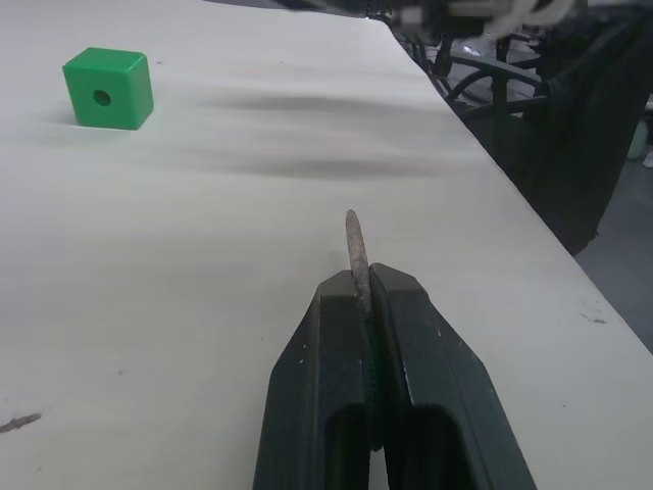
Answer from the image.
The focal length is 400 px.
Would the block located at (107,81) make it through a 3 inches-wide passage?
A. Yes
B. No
A.
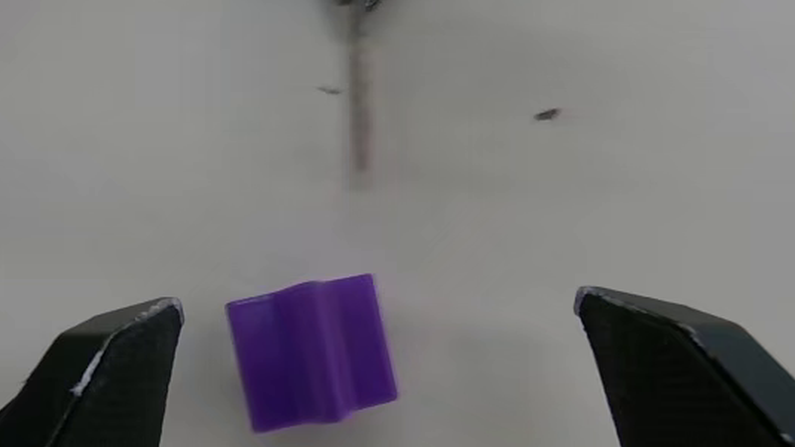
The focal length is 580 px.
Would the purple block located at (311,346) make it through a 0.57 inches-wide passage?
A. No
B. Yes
A.
